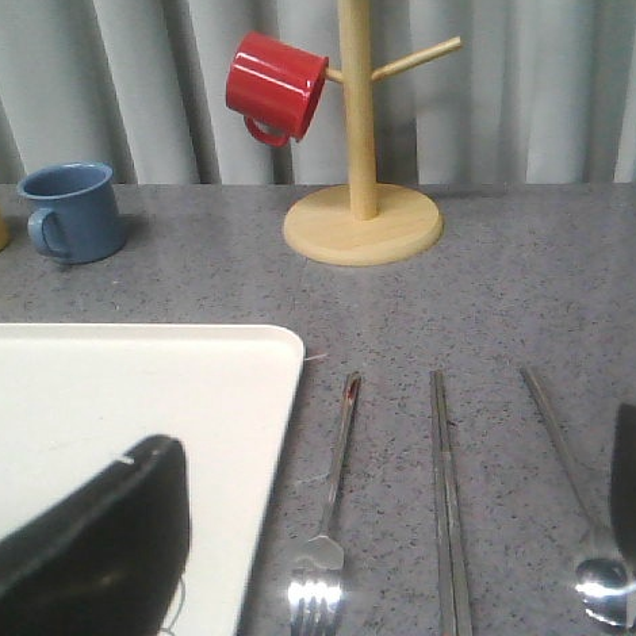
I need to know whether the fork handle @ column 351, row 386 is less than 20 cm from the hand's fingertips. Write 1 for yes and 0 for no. 0
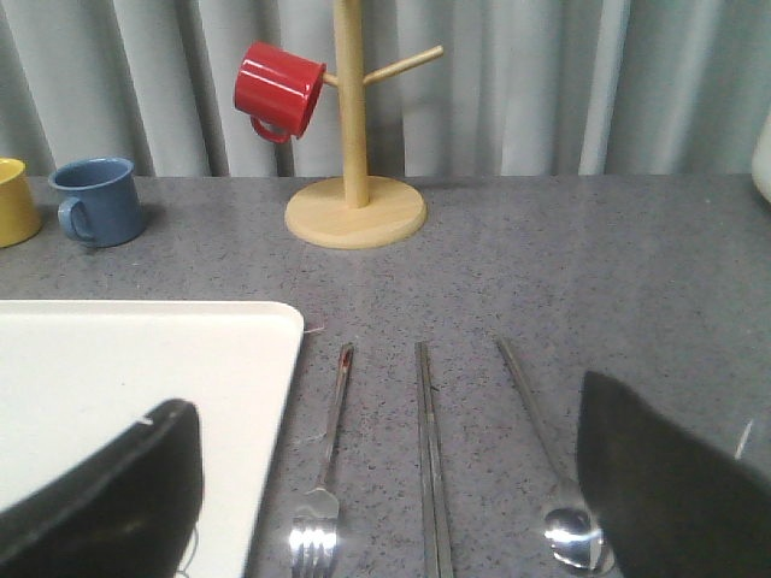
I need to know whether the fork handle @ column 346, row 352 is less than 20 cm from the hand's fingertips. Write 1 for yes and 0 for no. 0
